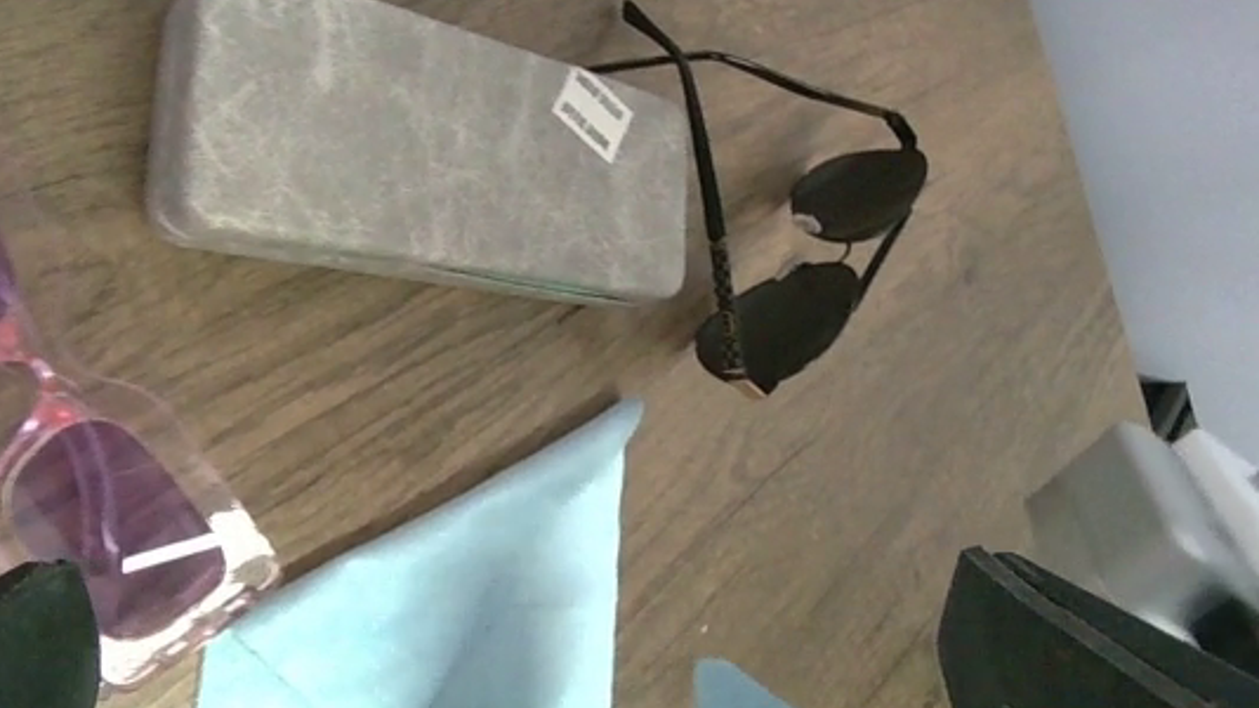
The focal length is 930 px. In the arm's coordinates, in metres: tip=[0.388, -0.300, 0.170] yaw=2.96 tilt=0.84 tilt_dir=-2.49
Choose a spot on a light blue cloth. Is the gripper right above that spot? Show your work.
Light blue cloth: at (460, 631)
Going straight down, the gripper lands at: (145, 507)
Gap right in the image ≈ 0.097 m
Gap up in the image ≈ -0.043 m
Image right, in the arm's axes = (cos(yaw), sin(yaw)) = (cos(2.96), sin(2.96)) = (-0.984, 0.181)
Image up, in the arm's axes = (-sin(yaw), cos(yaw)) = (-0.181, -0.984)
Move = gap right × image right + gap up × image up = 0.097 × (-0.984, 0.181) + (-0.043) × (-0.181, -0.984) = (-0.088, 0.060) m
New position = tip + move = (0.388, -0.300) + (-0.088, 0.060) = (0.300, -0.240) m
Length of the move = √((-0.088)² + 0.060²) = 0.107 m
Lined up (within 0.02 m)? 0.107 ≥ 0.02, so no
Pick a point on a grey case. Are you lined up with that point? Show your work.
Grey case: at (333, 126)
Going straight down, the gripper lands at: (145, 507)
Gap right in the image ≈ 0.035 m
Gap up in the image ≈ 0.090 m
Image right, in the arm's axes = (cos(yaw), sin(yaw)) = (cos(2.96), sin(2.96)) = (-0.984, 0.181)
Image up, in the arm's axes = (-sin(yaw), cos(yaw)) = (-0.181, -0.984)
Move = gap right × image right + gap up × image up = 0.035 × (-0.984, 0.181) + 0.090 × (-0.181, -0.984) = (-0.051, -0.082) m
New position = tip + move = (0.388, -0.300) + (-0.051, -0.082) = (0.337, -0.382) m
Length of the move = √((-0.051)² + (-0.082)²) = 0.097 m
Lined up (within 0.02 m)? 0.097 ≥ 0.02, so no
